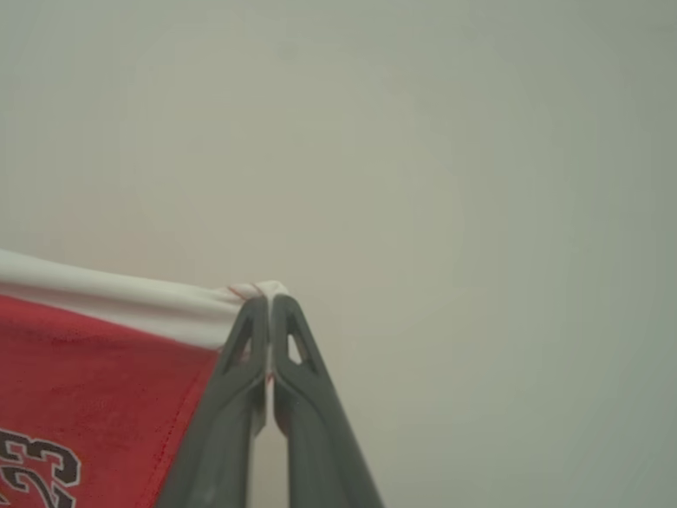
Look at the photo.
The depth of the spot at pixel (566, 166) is 12.1 inches.
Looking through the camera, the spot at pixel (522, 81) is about 12.2 inches away.
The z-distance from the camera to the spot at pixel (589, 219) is 12.0 inches.
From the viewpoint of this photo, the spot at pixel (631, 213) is 11.9 inches away.
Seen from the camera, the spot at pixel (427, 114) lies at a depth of 12.4 inches.
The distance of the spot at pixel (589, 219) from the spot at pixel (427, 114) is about 5.1 inches.
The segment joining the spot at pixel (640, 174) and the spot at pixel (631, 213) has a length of 1.0 inches.
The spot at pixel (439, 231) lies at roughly 12.3 inches from the camera.
